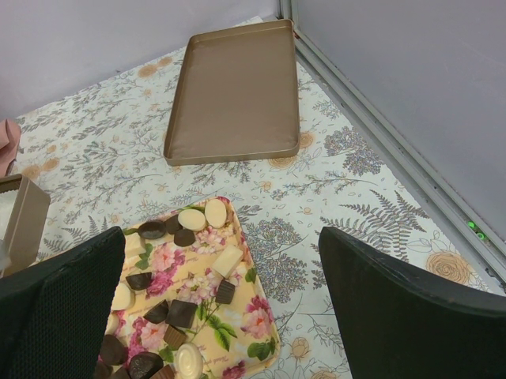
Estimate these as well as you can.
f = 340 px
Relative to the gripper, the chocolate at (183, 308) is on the left.
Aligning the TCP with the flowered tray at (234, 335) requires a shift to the right.
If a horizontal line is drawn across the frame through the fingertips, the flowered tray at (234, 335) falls below it.
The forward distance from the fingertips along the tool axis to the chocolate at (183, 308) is 6.0 cm.
